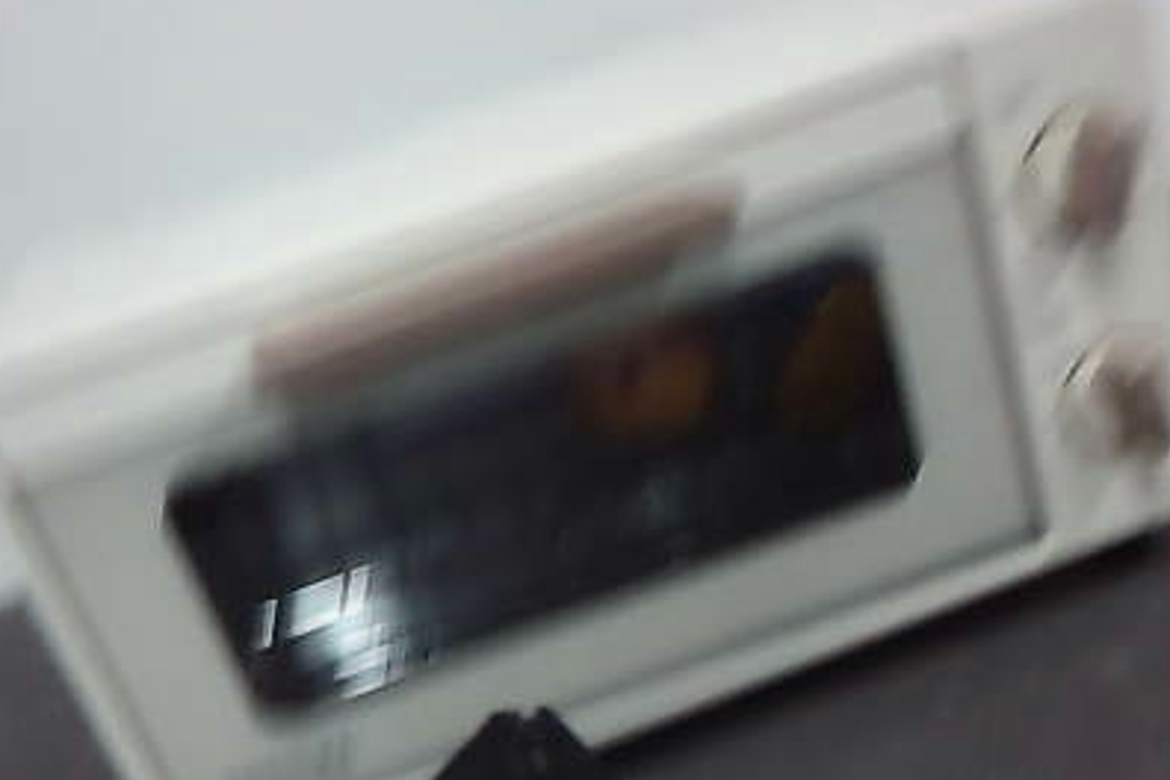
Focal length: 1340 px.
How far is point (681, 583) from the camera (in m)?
0.425
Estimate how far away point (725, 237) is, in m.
0.379
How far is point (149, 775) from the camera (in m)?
0.403
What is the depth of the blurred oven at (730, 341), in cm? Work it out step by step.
Actual size ≈ 35.1 cm
Edge pixels: (36, 616), (1168, 168)
Apparent size = sqrt((1168 - 36)^2 + (616 - 168)^2) = 1217 px
Depth = focal length * actual size / apparent size = 1340 * 35.1 / 1217 = 38.6 cm
